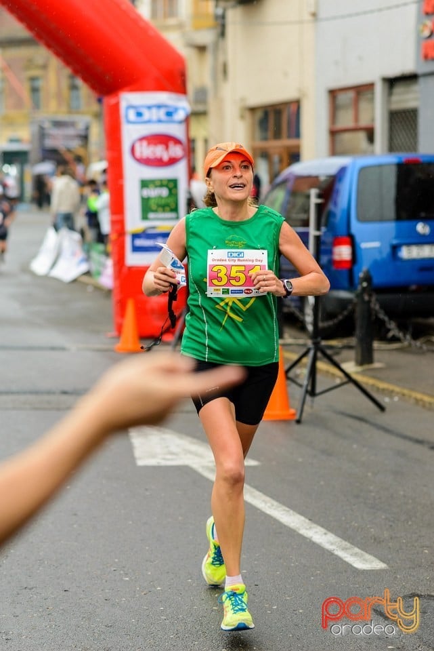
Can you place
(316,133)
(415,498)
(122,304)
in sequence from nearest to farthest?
(415,498), (122,304), (316,133)

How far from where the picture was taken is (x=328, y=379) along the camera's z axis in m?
11.4

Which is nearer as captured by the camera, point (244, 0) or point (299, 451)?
point (299, 451)

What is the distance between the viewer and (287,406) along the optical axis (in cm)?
947

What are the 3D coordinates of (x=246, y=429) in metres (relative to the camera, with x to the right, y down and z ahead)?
(0.12, 0.44, 4.94)

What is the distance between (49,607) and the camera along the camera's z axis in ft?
16.5

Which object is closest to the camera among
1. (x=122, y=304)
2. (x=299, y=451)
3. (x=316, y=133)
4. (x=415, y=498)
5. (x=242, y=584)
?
(x=242, y=584)

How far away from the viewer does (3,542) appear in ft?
6.95

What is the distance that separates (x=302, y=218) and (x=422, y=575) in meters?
9.38

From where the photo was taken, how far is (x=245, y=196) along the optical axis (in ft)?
16.0

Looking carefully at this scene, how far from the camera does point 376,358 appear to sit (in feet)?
40.7

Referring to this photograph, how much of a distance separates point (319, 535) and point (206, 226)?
198 cm

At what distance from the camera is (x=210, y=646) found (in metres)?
4.62

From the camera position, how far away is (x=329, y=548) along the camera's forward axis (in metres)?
5.89

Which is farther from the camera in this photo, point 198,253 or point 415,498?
point 415,498

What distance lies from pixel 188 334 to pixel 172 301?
0.16 m

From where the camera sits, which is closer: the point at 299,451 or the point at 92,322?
the point at 299,451

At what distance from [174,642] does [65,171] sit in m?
23.0

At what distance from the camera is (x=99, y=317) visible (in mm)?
16828

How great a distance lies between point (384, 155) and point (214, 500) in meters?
9.37

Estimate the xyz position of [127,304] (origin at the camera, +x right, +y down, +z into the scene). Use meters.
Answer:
(-1.05, -0.25, 13.83)

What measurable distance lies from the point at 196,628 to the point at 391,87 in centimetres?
1747

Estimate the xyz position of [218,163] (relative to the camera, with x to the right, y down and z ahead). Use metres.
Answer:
(0.01, -0.68, 4.96)
